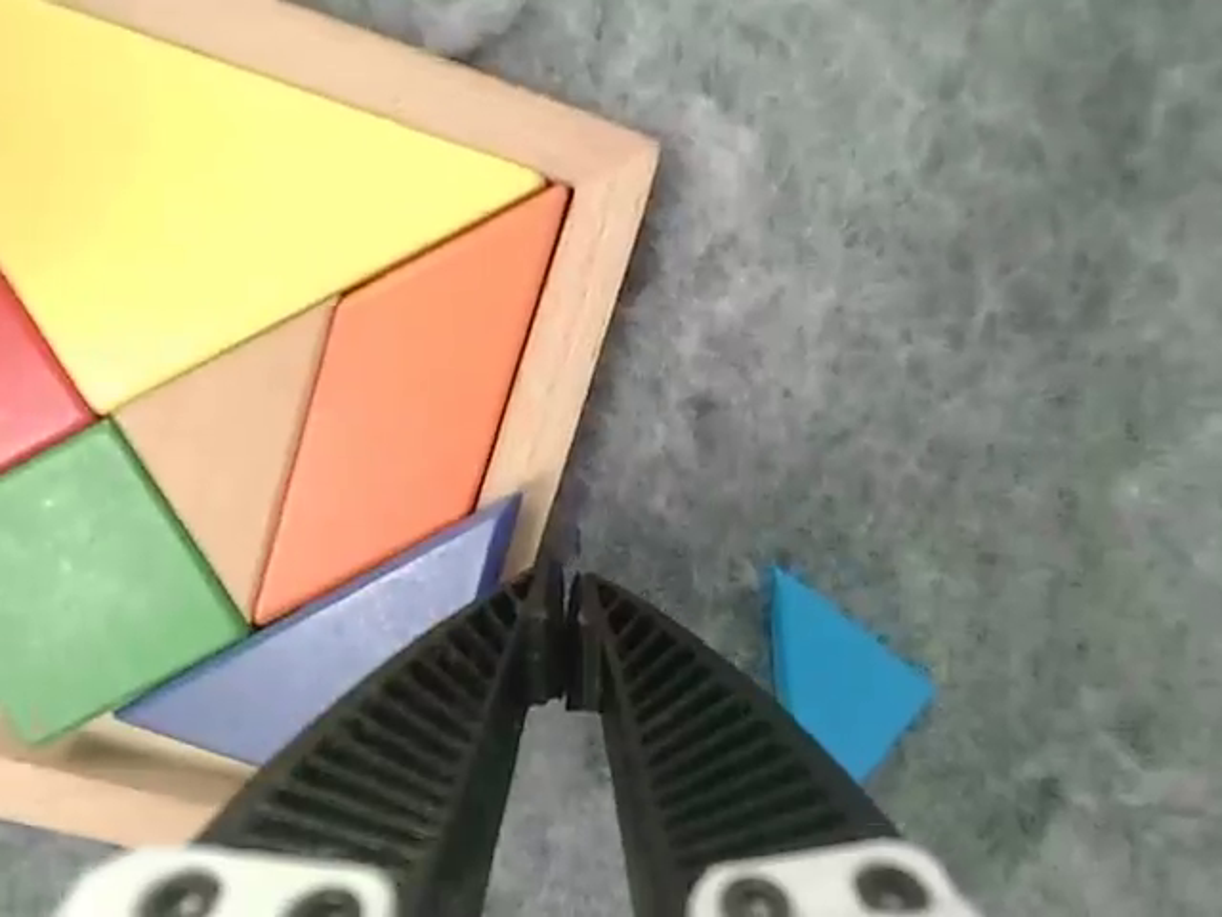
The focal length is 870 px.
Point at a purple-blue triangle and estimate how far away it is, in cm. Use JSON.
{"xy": [325, 642], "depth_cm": 12.5}
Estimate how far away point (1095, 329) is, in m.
0.137
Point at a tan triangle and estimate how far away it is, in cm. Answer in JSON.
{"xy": [220, 449], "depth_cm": 12.1}
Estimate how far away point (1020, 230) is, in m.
0.134
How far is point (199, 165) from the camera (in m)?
0.114
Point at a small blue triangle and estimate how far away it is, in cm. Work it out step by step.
Pixel: (839, 671)
Edges: (770, 628), (902, 735)
Size in the image = √((902 − 770)² + (735 − 628)²) = 170 px
Physical size ≈ 2.8 cm
Depth = focal length × physical size / size in the image = 870 × 2.8 / 170 = 14.3 cm
